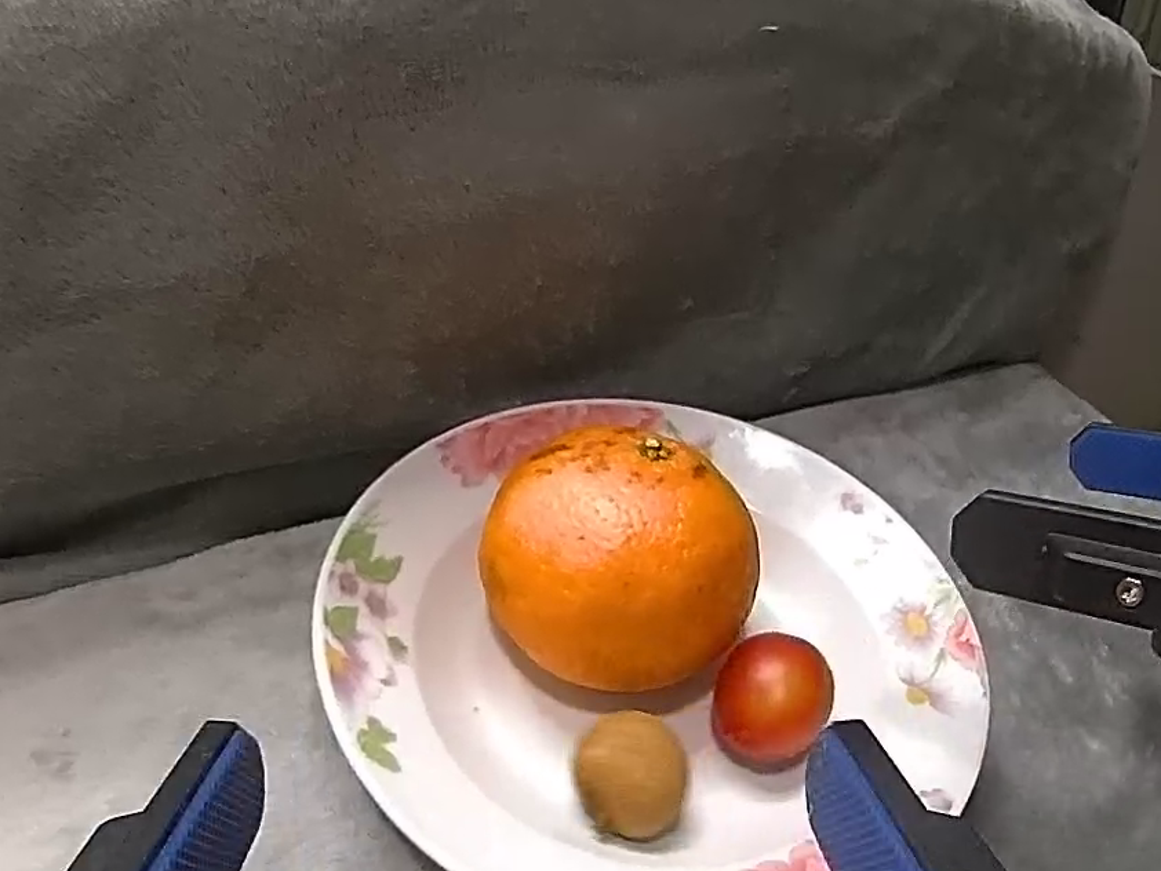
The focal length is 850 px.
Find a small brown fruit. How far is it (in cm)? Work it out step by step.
Position in the image: (632, 768)
Edges: (574, 775), (687, 775)
Size in pixels = 687 - 574 = 113 px
Physical size ≈ 2.6 cm
Depth = focal length · physical size / size in pixels = 850 · 2.6 / 113 = 19.6 cm
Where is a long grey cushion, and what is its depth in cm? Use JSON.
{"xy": [95, 183], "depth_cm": 16.5}
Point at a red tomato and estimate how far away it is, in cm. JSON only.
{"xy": [776, 687], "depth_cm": 20.1}
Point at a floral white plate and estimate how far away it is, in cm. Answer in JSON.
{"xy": [463, 743], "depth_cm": 20.2}
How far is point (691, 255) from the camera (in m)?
0.267
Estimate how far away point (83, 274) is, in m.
0.177
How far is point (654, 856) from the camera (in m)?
0.183
